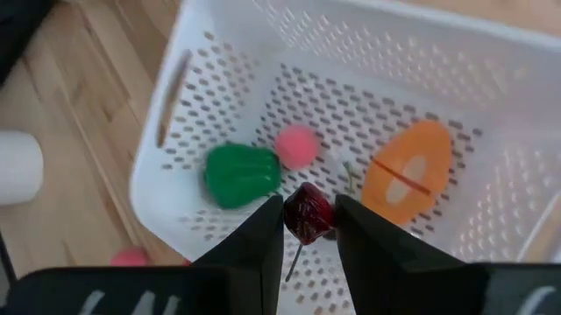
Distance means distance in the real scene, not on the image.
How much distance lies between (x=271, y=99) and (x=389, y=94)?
0.089m

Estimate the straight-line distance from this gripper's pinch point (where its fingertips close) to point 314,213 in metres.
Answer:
0.009

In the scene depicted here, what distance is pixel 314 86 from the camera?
0.693ft

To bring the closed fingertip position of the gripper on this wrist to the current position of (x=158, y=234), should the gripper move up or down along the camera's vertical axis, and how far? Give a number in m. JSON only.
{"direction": "down", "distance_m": 0.025}

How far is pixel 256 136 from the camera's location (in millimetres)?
232

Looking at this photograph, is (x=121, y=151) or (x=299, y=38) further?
(x=121, y=151)

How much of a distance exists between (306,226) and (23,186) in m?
0.408

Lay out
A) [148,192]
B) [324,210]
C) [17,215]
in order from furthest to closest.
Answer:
[17,215]
[148,192]
[324,210]

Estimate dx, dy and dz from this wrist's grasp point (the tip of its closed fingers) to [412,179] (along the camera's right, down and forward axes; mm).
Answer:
(58, -6, 46)

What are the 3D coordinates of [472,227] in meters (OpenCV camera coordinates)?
(0.115, 0.043, 0.174)

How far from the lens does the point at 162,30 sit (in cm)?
27.5

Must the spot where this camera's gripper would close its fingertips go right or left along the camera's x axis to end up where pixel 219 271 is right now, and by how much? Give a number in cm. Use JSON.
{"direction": "left", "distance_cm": 1.9}

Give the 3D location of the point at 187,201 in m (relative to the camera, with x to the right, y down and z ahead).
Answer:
(-0.069, 0.031, 0.198)

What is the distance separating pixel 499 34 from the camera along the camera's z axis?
0.321 feet

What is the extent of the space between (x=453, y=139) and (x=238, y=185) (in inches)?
5.60

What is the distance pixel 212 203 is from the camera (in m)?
0.210

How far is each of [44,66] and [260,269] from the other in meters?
0.444

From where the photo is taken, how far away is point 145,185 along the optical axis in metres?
0.176

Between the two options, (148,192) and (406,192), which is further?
(148,192)

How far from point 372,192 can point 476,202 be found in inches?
2.63

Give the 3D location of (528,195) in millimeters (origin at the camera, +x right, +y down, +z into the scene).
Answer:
(141, 22, 164)

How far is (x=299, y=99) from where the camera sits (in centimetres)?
21.6

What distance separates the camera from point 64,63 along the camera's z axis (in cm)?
33.7

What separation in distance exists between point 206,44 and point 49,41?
12.20 inches

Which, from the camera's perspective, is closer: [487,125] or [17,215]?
[487,125]

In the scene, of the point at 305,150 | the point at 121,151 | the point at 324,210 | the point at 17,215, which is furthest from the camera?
the point at 17,215

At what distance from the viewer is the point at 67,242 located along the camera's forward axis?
0.337 meters
